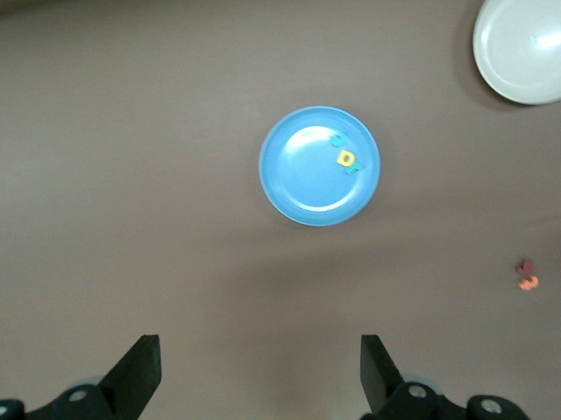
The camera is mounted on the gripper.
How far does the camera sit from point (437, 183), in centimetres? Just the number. 57.7
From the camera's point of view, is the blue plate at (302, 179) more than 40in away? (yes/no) No
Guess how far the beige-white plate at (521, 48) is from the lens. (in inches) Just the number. 20.8
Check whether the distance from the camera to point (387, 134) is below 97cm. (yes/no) Yes
